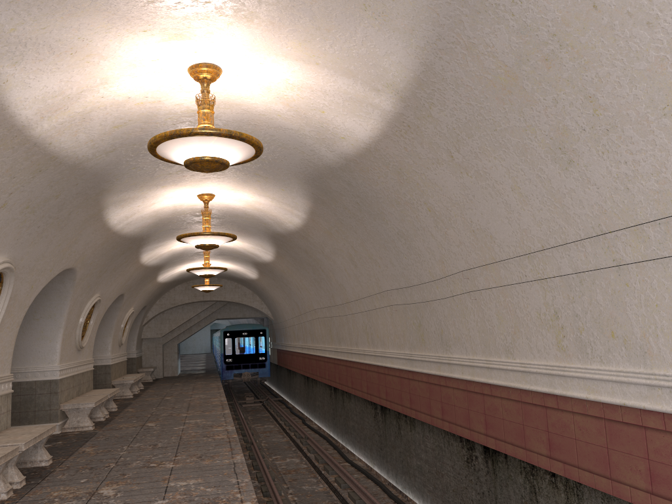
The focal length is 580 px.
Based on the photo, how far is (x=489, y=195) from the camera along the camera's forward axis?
16.8 ft

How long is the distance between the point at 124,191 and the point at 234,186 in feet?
5.73

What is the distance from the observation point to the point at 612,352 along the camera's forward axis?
13.9 feet

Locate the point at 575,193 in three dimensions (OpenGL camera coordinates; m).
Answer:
(1.71, 0.42, -4.15)

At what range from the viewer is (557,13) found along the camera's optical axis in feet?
10.7

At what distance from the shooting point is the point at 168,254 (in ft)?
50.1

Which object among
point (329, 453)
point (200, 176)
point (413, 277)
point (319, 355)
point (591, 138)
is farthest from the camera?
point (319, 355)

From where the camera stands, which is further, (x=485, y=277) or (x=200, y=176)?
(x=200, y=176)

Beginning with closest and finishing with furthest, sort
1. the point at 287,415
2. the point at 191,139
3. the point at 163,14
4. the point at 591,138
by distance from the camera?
the point at 591,138
the point at 163,14
the point at 191,139
the point at 287,415

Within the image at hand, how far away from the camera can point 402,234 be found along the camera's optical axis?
24.0 ft

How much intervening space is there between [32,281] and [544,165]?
705cm

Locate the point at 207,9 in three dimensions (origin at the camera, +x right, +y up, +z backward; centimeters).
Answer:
(-96, 180, -432)

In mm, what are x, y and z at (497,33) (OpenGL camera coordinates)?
(1023, 1380, -3681)

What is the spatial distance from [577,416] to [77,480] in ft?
18.6

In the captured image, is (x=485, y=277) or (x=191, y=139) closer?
(x=191, y=139)

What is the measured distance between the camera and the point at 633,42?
121 inches

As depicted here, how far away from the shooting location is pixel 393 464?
9.75 meters

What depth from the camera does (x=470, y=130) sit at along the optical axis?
15.5ft

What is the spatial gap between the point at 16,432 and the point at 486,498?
595cm

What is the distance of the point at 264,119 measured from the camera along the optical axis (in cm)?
644

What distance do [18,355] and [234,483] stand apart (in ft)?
21.0

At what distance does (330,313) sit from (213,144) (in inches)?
348

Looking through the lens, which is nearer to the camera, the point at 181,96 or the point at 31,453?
the point at 181,96
